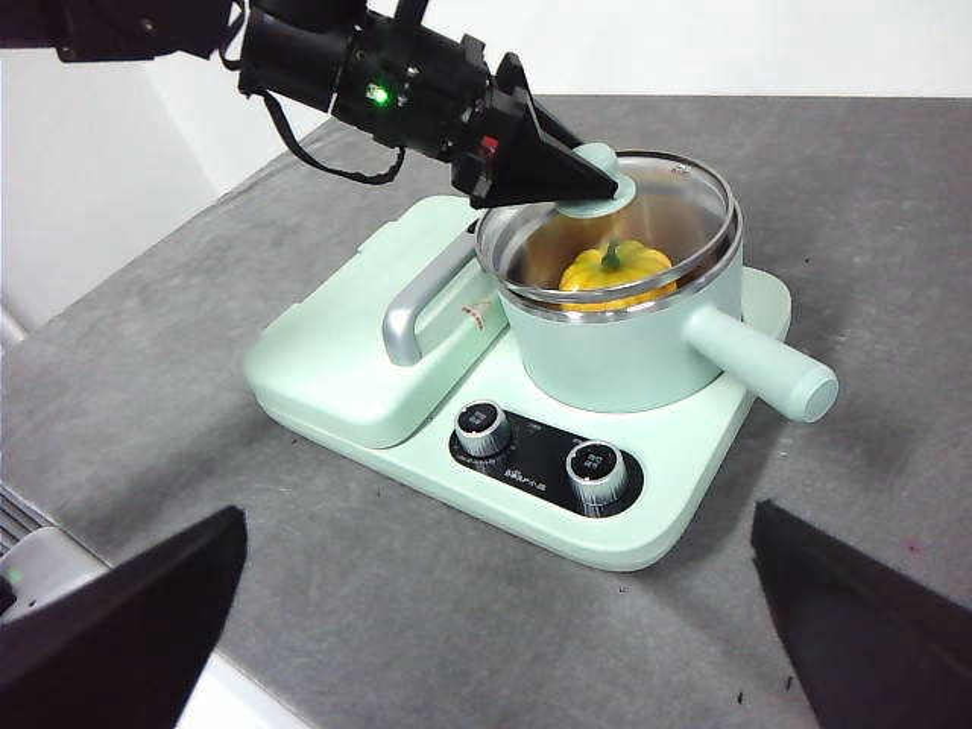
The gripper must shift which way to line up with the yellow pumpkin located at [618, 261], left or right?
right

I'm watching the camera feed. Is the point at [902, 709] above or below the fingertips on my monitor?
below

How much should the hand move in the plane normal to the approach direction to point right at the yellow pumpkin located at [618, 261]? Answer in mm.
right 81 millimetres, down 31 millimetres

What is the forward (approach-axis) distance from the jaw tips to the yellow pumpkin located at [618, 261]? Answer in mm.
about 347 millimetres

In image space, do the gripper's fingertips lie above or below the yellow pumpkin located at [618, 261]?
below

